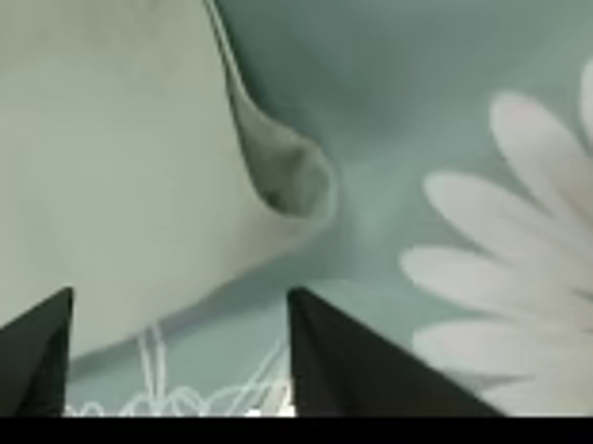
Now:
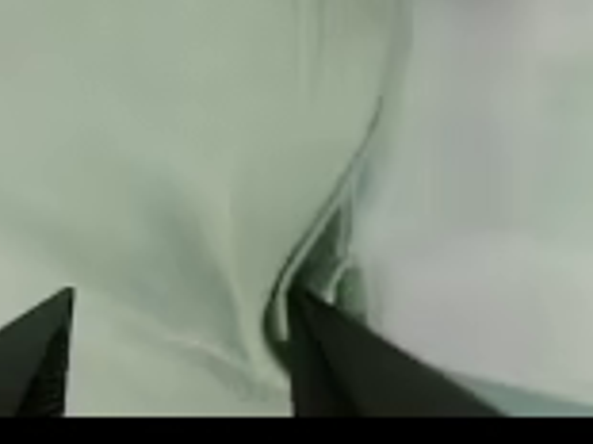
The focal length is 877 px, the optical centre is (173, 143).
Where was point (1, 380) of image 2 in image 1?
on the gripper
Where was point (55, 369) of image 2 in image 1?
on the gripper
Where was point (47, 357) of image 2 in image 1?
on the gripper
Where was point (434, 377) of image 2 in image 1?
on the gripper
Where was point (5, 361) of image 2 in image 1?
on the gripper
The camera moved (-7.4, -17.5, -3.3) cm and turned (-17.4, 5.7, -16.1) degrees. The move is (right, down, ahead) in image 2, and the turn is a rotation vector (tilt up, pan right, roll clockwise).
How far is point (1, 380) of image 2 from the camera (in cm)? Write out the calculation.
In image 1: it moves with the camera, so can't triangulate
Depth ~ 14.3 cm
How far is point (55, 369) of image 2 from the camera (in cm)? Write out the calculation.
In image 1: it moves with the camera, so can't triangulate
Depth ~ 17.3 cm
